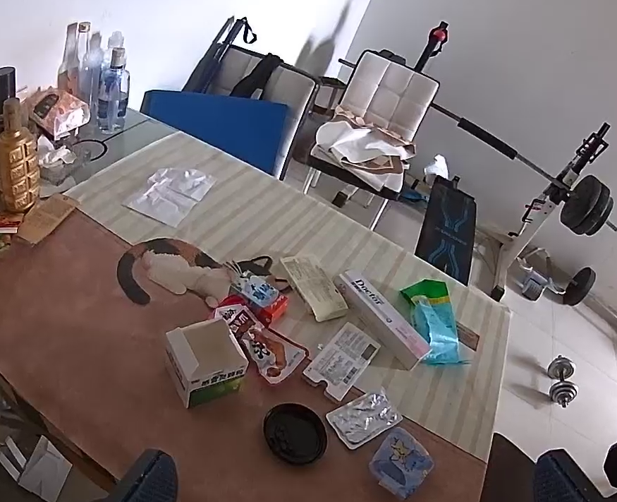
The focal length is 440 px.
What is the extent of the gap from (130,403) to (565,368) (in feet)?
6.75

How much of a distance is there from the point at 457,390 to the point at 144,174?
29.67 inches

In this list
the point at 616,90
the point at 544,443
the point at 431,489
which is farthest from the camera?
the point at 616,90

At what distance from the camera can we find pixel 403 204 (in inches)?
100.70

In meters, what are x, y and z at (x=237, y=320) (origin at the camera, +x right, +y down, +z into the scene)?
(-0.109, 0.102, 0.645)

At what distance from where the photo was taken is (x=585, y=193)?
1.90m

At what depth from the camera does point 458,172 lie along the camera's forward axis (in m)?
2.61

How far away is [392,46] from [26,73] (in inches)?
81.19

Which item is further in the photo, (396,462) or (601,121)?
(601,121)

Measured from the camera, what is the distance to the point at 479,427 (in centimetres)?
64.3

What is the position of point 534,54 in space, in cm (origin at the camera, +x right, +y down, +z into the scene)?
(118.4, -114.3, 198.4)

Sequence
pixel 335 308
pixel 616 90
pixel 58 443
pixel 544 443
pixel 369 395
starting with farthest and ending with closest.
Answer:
pixel 616 90, pixel 544 443, pixel 335 308, pixel 369 395, pixel 58 443

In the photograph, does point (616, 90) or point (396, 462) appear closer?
point (396, 462)

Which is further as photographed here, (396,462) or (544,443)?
(544,443)

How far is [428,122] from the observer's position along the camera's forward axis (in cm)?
252.5

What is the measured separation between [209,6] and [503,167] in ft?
6.50

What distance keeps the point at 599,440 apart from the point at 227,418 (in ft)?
6.69

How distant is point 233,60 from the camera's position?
1363 mm

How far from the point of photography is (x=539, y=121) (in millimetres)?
2154

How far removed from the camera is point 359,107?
6.519 feet

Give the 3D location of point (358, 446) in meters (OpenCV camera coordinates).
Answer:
(0.067, 0.269, 0.554)

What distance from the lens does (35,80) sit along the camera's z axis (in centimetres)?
79.0

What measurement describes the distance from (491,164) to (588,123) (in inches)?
26.67
